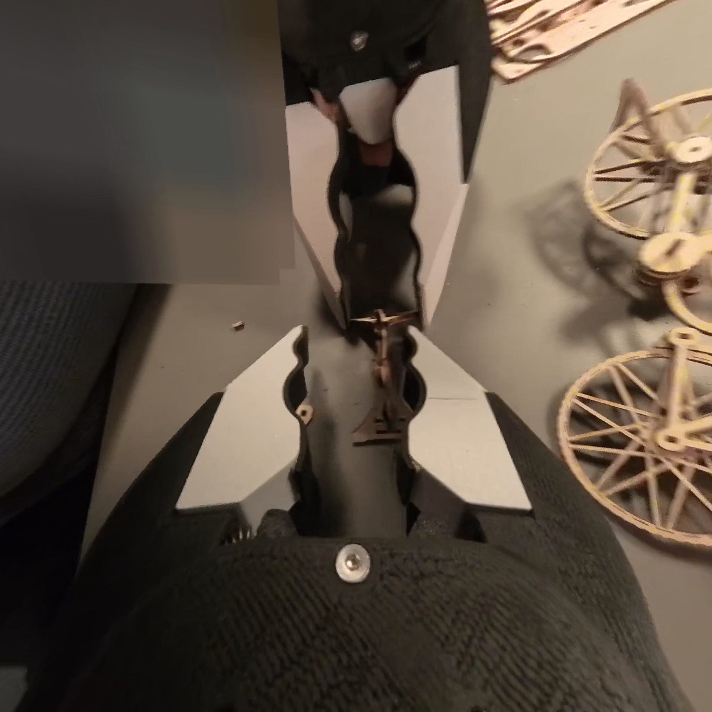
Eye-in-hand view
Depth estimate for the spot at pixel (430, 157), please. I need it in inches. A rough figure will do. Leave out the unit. 5
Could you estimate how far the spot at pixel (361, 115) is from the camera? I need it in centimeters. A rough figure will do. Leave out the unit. 14
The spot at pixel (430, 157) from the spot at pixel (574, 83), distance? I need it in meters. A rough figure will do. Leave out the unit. 0.16
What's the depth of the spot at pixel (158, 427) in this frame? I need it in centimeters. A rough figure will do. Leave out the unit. 18
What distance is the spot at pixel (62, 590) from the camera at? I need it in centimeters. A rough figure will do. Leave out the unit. 24
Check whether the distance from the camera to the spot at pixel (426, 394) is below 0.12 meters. yes
